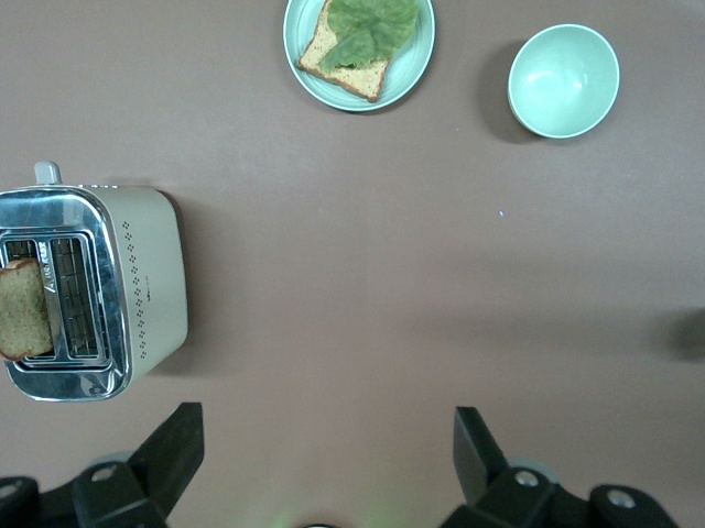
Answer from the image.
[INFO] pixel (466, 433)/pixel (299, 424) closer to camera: pixel (466, 433)
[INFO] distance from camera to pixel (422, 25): 55.4 centimetres
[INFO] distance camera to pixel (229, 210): 62.5 centimetres
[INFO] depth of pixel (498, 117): 58.5 centimetres
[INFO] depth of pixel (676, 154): 58.1 centimetres
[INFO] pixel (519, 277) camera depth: 62.2 centimetres
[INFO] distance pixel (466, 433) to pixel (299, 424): 59.5 centimetres
